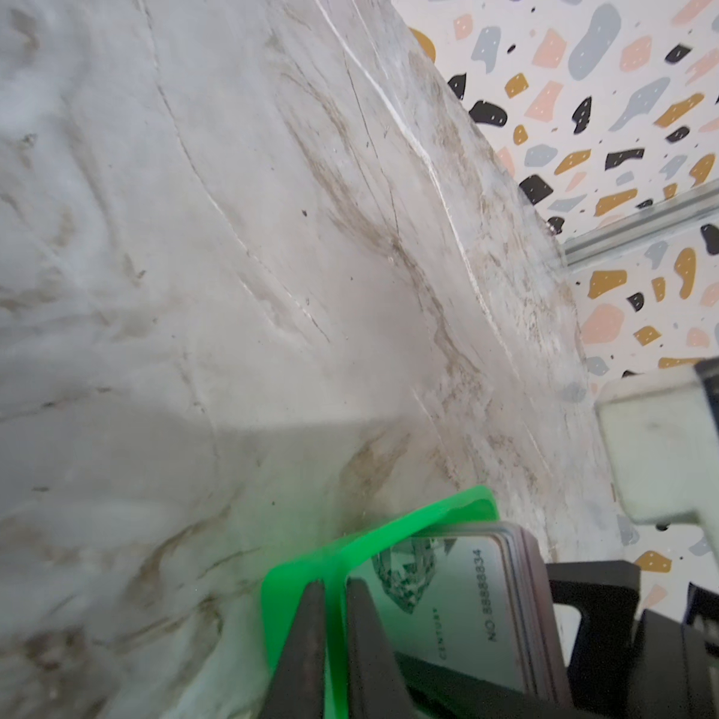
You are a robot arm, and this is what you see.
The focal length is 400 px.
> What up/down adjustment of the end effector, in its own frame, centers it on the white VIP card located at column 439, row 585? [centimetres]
2.5 down
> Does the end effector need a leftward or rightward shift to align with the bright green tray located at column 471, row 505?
right
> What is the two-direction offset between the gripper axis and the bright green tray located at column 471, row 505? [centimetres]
5.3 right, then 2.5 down
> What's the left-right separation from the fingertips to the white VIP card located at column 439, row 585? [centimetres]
3.3 right
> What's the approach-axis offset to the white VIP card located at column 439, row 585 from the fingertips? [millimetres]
23
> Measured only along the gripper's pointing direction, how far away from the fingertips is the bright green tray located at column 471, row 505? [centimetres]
5.6
